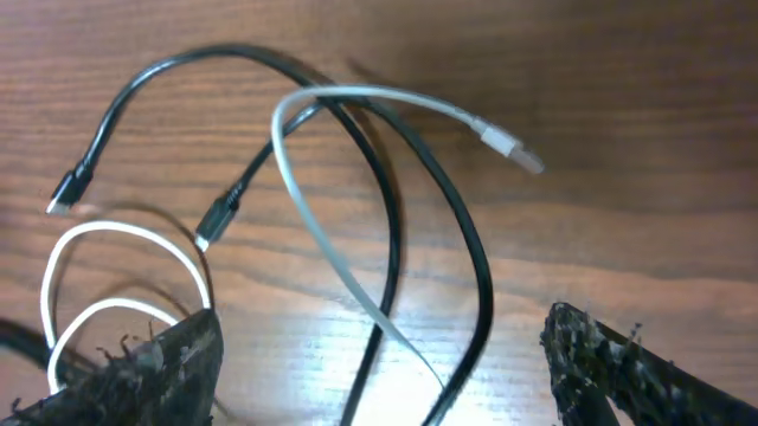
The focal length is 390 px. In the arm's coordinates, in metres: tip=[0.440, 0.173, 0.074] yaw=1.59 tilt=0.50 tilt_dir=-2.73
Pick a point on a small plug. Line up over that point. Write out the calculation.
Small plug: at (72, 187)
Going straight down, the gripper lands at: (412, 294)
Gap right in the image ~ -0.182 m
Gap up in the image ~ 0.051 m
Image right, in the arm's axes = (cos(yaw), sin(yaw)) = (cos(1.59), sin(1.59)) = (-0.019, 1.000)
Image up, in the arm's axes = (-sin(yaw), cos(yaw)) = (-1.000, -0.019)
Move = gap right * image right + gap up * image up = -0.182 * (-0.019, 1.000) + 0.051 * (-1.000, -0.019) = (-0.048, -0.183) m
New position = tip + move = (0.440, 0.173) + (-0.048, -0.183) = (0.392, -0.010) m
Length of the move = sqrt((-0.048)**2 + (-0.183)**2) = 0.189 m
Already lined up (within 0.02 m)? 0.189 >= 0.02, so no
